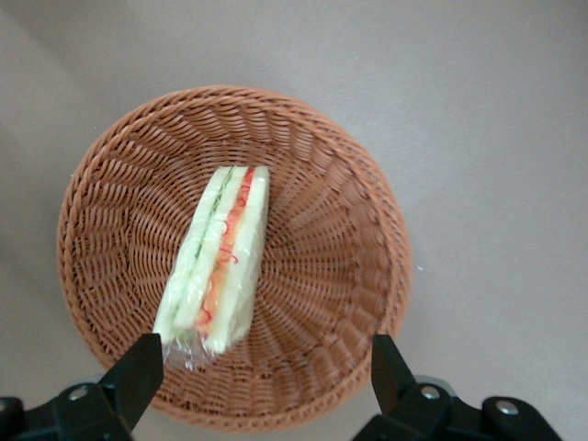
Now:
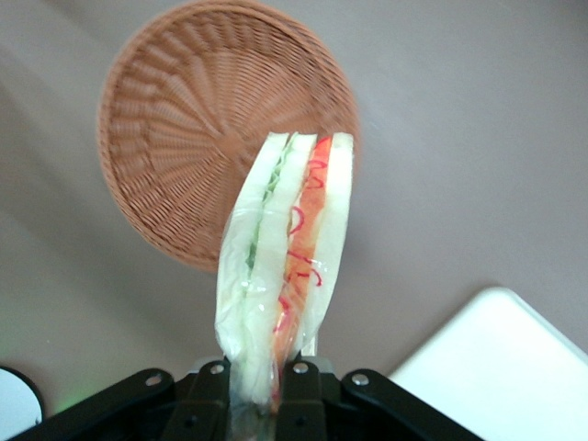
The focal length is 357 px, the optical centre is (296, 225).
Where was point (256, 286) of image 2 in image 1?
moved
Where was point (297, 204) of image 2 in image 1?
moved
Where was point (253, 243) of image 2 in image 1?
moved
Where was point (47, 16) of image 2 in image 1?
[25, 51]
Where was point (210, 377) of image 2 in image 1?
on the gripper
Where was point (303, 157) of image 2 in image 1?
moved
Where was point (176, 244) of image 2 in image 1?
hidden
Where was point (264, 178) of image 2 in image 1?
moved
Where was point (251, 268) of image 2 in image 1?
moved
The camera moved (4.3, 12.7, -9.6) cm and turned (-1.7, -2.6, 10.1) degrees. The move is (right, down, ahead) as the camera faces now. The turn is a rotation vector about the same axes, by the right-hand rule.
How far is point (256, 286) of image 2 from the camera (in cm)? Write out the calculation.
Match in image 1: it moved, so can't triangulate
Depth by eye ≈ 13.0 cm
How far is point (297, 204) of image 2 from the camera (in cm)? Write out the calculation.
Match in image 1: it moved, so can't triangulate
Depth by eye ≈ 15.3 cm
